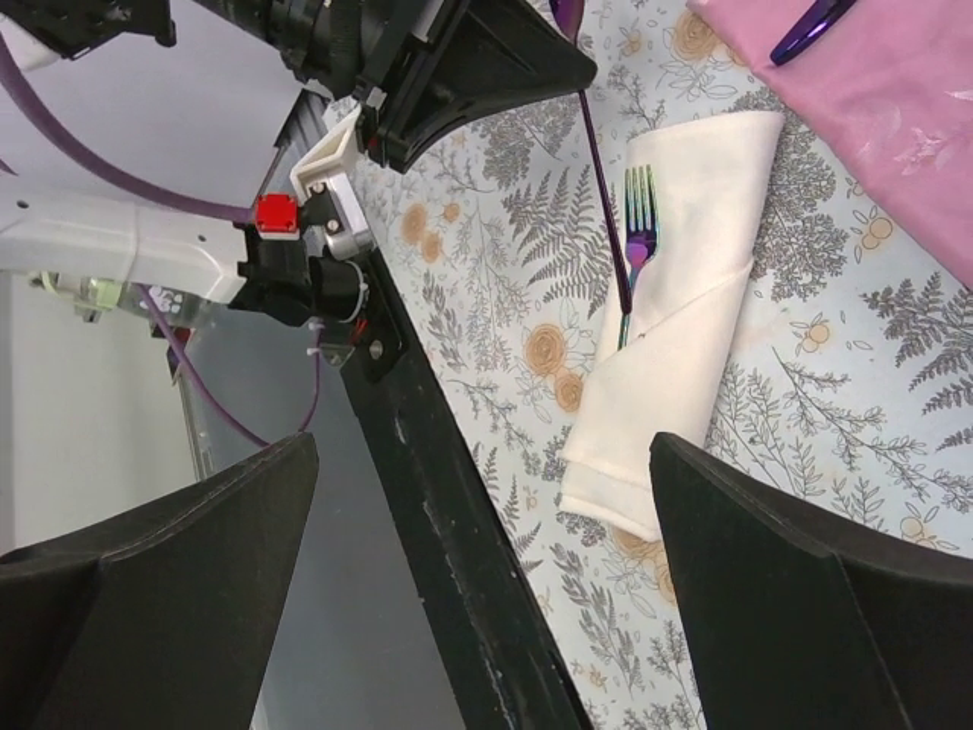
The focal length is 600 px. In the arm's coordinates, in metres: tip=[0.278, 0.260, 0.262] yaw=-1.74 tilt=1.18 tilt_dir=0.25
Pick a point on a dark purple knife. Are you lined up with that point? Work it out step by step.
Dark purple knife: pixel (815, 23)
Going straight down, the gripper lands at: (806, 452)
Offset right in the picture ≈ 0.026 m
Offset up in the picture ≈ 0.234 m
Picture right, in the arm's axes = (cos(yaw), sin(yaw)) = (cos(-1.74), sin(-1.74)) = (-0.168, -0.986)
Picture up, in the arm's axes = (-sin(yaw), cos(yaw)) = (0.986, -0.168)
Move = offset right * picture right + offset up * picture up = 0.026 * (-0.168, -0.986) + 0.234 * (0.986, -0.168) = (0.226, -0.065) m
Goal = tip + move = (0.278, 0.260) + (0.226, -0.065) = (0.504, 0.195) m
Distance to move = sqrt(0.226^2 + (-0.065)^2) = 0.235 m
Lined up (within 0.02 m)? 0.235 >= 0.02, so no
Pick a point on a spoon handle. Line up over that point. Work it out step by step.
Spoon handle: pixel (610, 213)
Going straight down, the gripper lands at: (806, 452)
Offset right in the picture ≈ -0.116 m
Offset up in the picture ≈ 0.167 m
Picture right, in the arm's axes = (cos(yaw), sin(yaw)) = (cos(-1.74), sin(-1.74)) = (-0.168, -0.986)
Picture up, in the arm's axes = (-sin(yaw), cos(yaw)) = (0.986, -0.168)
Move = offset right * picture right + offset up * picture up = -0.116 * (-0.168, -0.986) + 0.167 * (0.986, -0.168) = (0.184, 0.086) m
Goal = tip + move = (0.278, 0.260) + (0.184, 0.086) = (0.462, 0.346) m
Distance to move = sqrt(0.184^2 + 0.086^2) = 0.203 m
Lined up already (within 0.02 m)? 0.203 >= 0.02, so no
